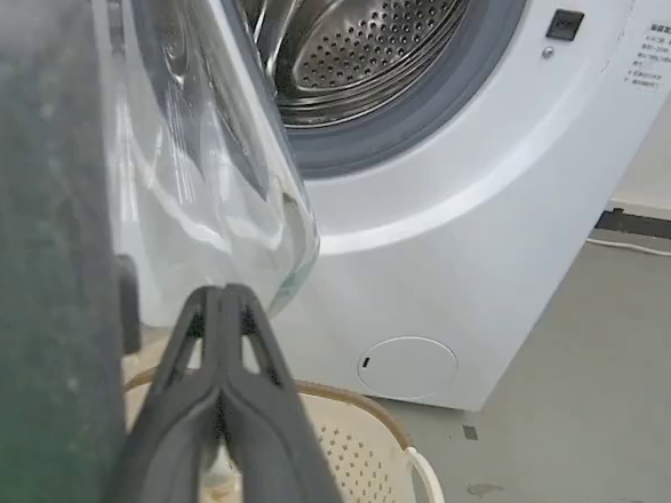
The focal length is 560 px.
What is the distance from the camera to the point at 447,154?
1.766 feet

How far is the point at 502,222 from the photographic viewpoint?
22.13 inches

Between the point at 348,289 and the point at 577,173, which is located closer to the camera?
the point at 577,173

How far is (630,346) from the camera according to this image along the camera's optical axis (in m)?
0.96

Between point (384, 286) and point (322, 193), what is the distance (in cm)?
12.3

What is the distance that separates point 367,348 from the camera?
0.66 meters

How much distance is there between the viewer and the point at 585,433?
2.597ft

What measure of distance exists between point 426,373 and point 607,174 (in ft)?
0.97

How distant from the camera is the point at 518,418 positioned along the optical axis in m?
0.79

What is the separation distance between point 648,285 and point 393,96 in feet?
2.60

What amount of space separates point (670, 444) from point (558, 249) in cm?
41.4

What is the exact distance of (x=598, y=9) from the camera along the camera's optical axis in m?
0.47

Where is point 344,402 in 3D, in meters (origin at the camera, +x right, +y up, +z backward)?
(0.007, -0.149, -0.553)

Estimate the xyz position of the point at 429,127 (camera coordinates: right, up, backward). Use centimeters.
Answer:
(8.0, 11.0, -52.4)

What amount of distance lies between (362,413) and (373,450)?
39 mm

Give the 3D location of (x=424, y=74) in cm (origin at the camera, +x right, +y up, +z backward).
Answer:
(7.6, 15.7, -52.4)

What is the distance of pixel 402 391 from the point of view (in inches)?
28.05

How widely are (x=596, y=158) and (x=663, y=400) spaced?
51.8 cm

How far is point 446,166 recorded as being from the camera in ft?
1.79
